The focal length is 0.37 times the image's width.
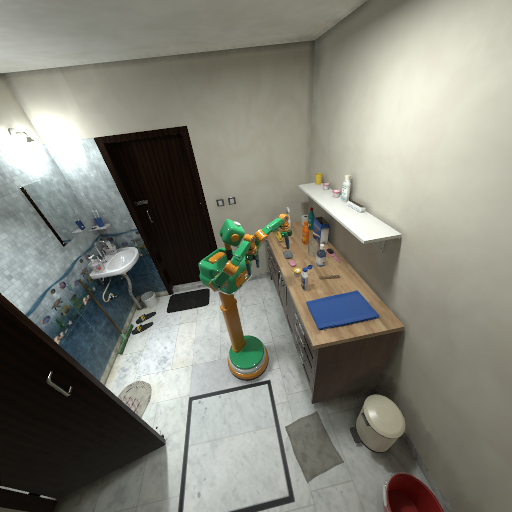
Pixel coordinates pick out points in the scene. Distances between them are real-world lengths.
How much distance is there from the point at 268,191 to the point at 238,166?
455 millimetres

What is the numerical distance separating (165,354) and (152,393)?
0.398m

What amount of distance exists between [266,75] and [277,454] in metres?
3.185

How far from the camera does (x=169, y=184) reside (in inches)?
94.83

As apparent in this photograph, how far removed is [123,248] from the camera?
8.571 ft

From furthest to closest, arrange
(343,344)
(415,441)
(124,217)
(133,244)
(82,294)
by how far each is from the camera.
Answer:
(133,244), (124,217), (82,294), (415,441), (343,344)

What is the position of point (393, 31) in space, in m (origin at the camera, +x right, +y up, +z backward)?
(0.705, 1.151, -1.068)

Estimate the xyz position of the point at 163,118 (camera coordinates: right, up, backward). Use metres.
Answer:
(-0.874, 1.299, -1.969)

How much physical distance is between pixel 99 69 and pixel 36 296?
190.4 cm

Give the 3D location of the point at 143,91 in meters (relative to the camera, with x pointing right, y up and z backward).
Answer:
(-0.994, 1.454, -1.842)

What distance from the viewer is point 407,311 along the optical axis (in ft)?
4.300

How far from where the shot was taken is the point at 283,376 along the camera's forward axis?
2.040 m

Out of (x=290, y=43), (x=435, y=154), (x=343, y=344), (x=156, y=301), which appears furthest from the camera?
(x=156, y=301)

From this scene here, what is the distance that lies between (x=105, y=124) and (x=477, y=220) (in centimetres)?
275.0

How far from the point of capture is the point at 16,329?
0.802m

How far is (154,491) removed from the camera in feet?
4.902

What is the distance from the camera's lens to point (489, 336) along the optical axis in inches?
34.50

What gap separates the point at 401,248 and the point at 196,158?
2.030 m

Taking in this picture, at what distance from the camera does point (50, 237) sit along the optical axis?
182.6cm

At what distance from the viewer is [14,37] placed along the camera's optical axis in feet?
3.632

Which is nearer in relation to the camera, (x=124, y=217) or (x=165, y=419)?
(x=165, y=419)

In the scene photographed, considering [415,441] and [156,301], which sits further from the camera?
[156,301]

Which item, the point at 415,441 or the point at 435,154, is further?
the point at 415,441
